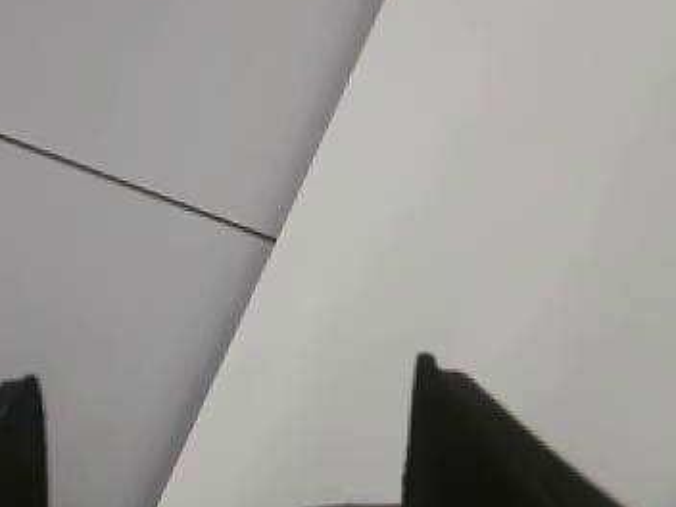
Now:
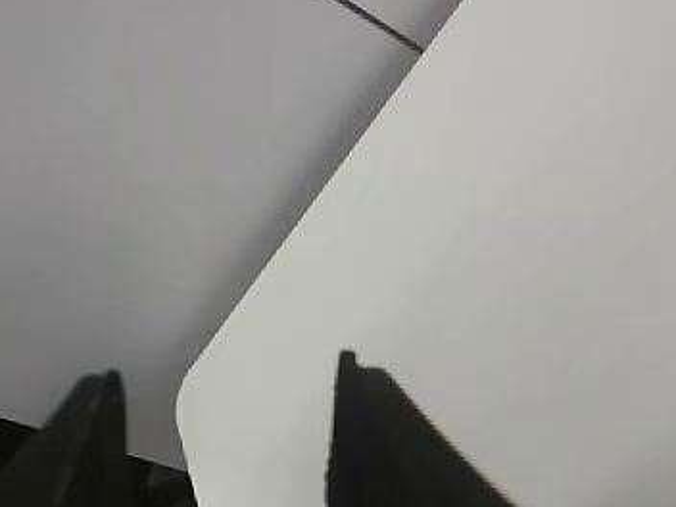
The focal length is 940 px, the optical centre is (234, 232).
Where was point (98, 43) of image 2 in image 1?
out of view
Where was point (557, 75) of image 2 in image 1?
[337, 244]
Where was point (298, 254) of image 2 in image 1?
[191, 447]
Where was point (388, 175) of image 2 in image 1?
[245, 359]
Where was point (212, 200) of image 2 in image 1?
[111, 404]
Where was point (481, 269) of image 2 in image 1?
[282, 434]
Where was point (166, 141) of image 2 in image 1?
[53, 353]
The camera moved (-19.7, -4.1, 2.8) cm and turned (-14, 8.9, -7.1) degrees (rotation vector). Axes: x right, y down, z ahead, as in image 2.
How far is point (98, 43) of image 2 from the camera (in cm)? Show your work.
In image 1: out of view, so can't triangulate
Estimated depth ~ 59.4 cm
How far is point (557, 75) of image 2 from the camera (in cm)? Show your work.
In image 1: (337, 244)
Lens distortion: small
Without the rotation = (337, 244) rotated by (14, -8.9, 7.1) degrees = (203, 15)
Shift in x = 203 - 557 = -354 px
Pixels from centre = 203 - 234 = -31 px
Depth = (focal length * move right - pixels from centre * move ahead) / shift = (940 * (-19.7) - (-31) * 2.8) / (-354) = (-18518 - (-86.8)) / (-354) = -18431.2 / (-354) = 52.1 cm
